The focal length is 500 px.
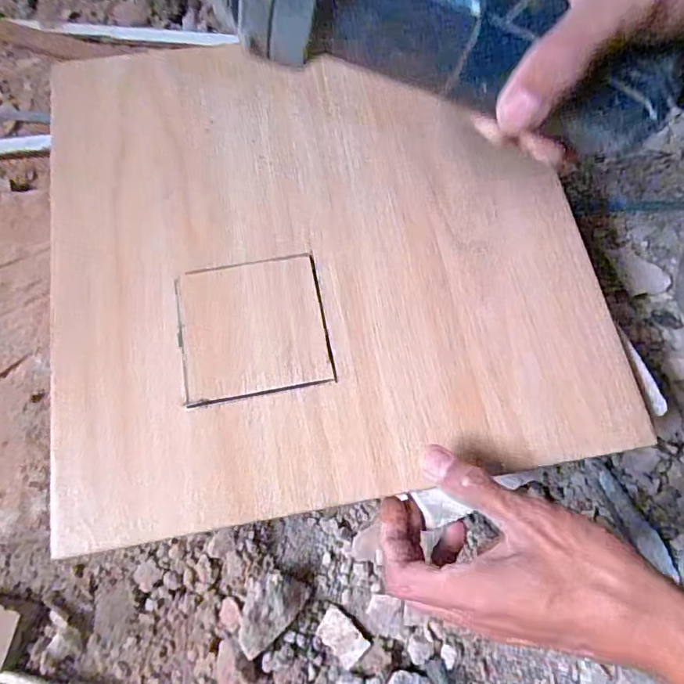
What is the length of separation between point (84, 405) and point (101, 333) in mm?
51

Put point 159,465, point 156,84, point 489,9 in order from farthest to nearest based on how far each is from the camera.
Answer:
point 156,84 → point 159,465 → point 489,9

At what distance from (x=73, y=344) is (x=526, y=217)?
349 millimetres

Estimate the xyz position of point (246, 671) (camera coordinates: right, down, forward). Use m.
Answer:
(-0.068, 0.235, 0.355)

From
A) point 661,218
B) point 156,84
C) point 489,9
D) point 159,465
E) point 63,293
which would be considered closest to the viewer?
point 489,9

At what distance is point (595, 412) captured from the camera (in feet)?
1.12

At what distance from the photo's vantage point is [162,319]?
35.1 centimetres

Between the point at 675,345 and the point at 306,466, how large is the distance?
35.3cm

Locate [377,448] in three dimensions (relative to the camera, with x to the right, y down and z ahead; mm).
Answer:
(24, 70, 330)

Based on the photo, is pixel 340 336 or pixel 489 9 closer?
pixel 489 9

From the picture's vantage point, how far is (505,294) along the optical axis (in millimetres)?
368

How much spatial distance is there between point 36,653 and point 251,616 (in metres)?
0.16

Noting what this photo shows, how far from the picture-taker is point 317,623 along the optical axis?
1.270 feet

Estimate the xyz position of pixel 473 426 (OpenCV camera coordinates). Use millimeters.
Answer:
(89, 57, 337)

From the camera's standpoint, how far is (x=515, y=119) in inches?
9.03

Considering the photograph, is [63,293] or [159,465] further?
[63,293]

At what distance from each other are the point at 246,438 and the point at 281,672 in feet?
0.60

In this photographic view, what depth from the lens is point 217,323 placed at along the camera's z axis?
353mm

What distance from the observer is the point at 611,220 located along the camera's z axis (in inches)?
19.17

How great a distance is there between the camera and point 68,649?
369mm

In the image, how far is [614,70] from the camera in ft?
0.73

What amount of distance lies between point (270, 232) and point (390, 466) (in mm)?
192
